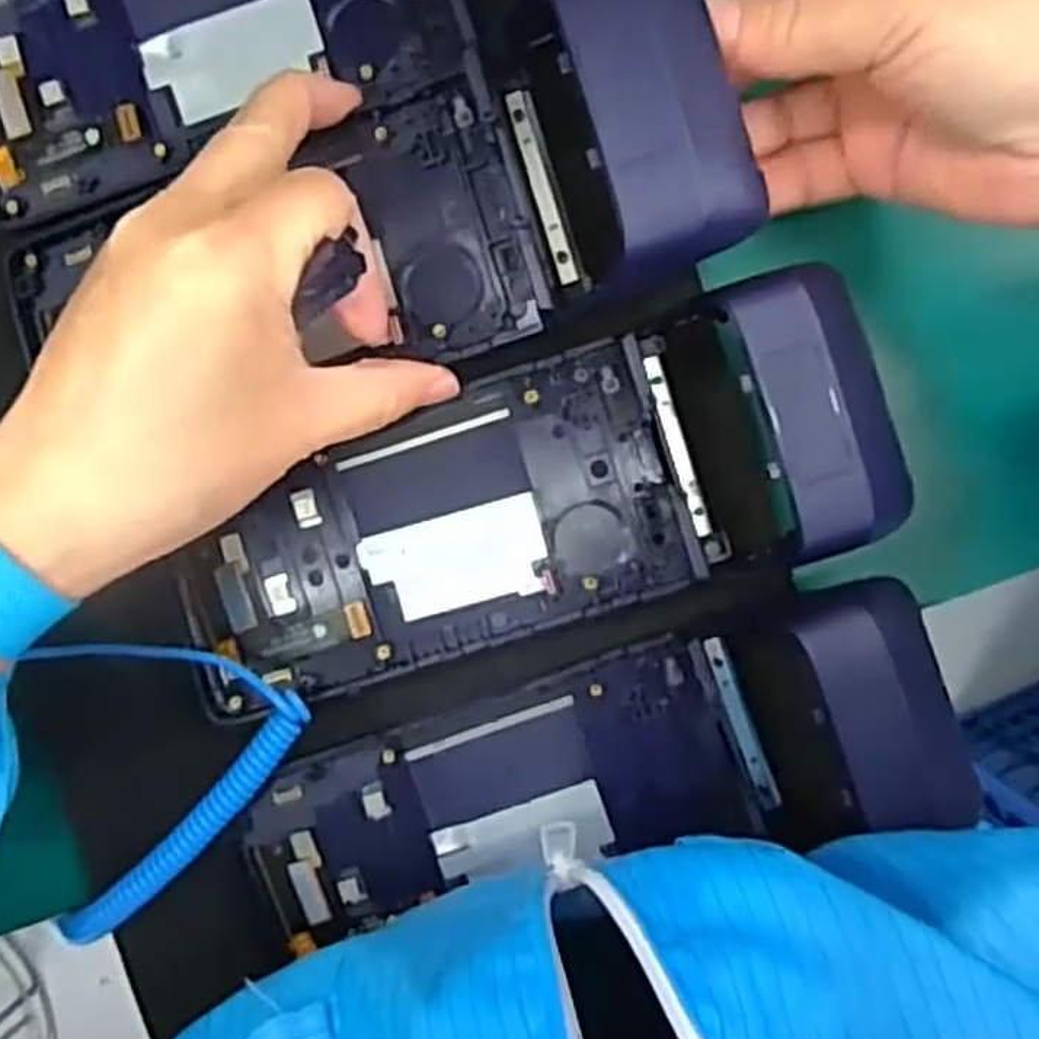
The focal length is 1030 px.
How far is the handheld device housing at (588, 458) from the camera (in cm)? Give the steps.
Edge pixels: (186, 619), (883, 388)
Physical span ≈ 22.8 cm
Span in the image = √((883 − 186)² + (619 − 388)²) = 734 px
Depth = focal length × physical span / span in the image = 1030 × 22.8 / 734 = 32.0 cm
